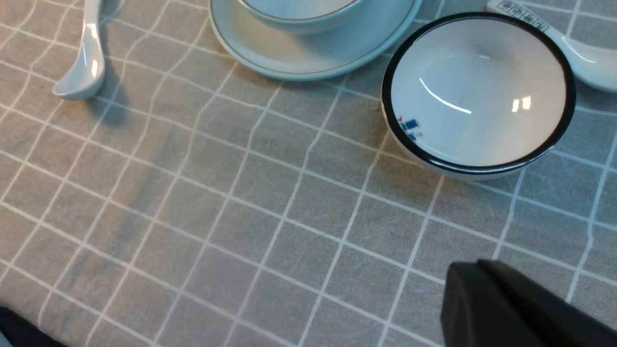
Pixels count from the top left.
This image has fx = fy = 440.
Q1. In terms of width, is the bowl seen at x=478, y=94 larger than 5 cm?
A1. yes

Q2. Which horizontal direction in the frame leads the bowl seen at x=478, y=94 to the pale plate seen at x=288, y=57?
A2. left

